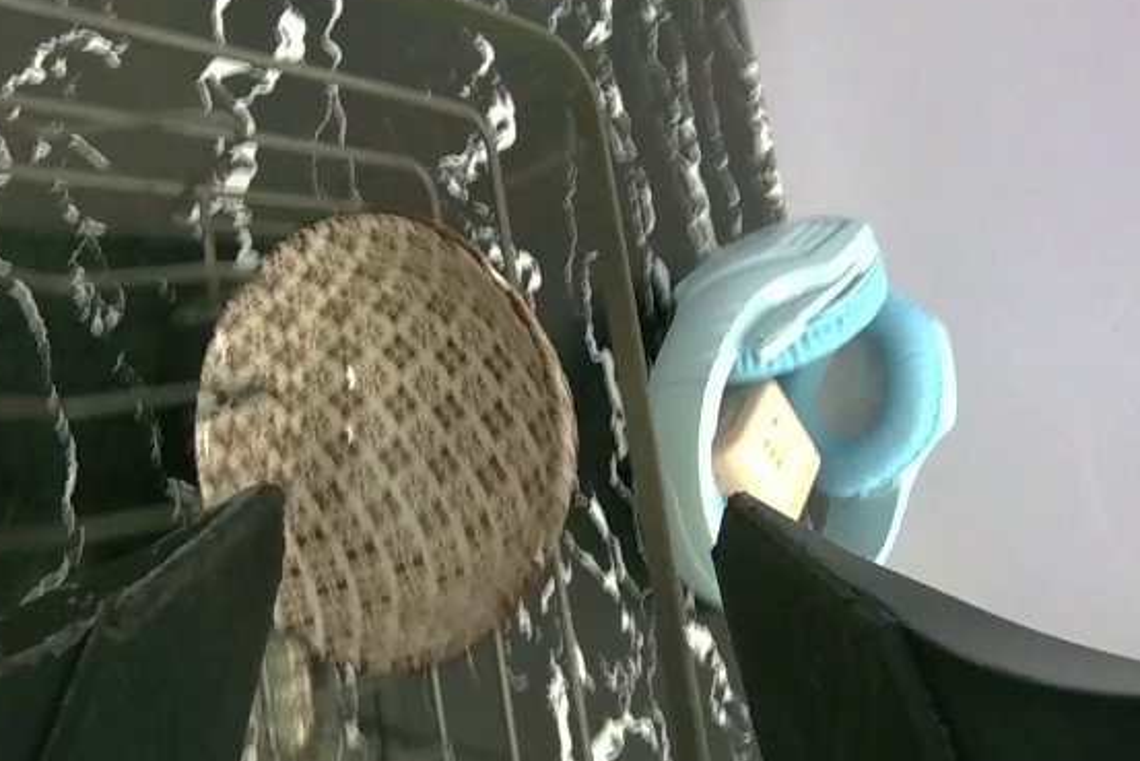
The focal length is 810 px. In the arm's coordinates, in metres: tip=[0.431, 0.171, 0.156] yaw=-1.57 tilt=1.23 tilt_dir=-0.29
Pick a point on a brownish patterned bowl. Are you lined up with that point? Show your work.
Brownish patterned bowl: at (384, 382)
Where the gripper would land, going straight down: (217, 557)
Gap right in the picture ≈ 0.022 m
Gap up in the picture ≈ 0.048 m
Picture right, in the arm's axes = (cos(yaw), sin(yaw)) = (cos(-1.57), sin(-1.57)) = (0.001, -1.000)
Picture up, in the arm's axes = (-sin(yaw), cos(yaw)) = (1.000, 0.001)
Move = gap right · picture right + gap up · picture up = 0.022 · (0.001, -1.000) + 0.048 · (1.000, 0.001) = (0.048, -0.022) m
New position = tip + move = (0.431, 0.171) + (0.048, -0.022) = (0.479, 0.149) m
Length of the move = √(0.048² + (-0.022)²) = 0.053 m
Lined up (within 0.02 m)? 0.053 ≥ 0.02, so no
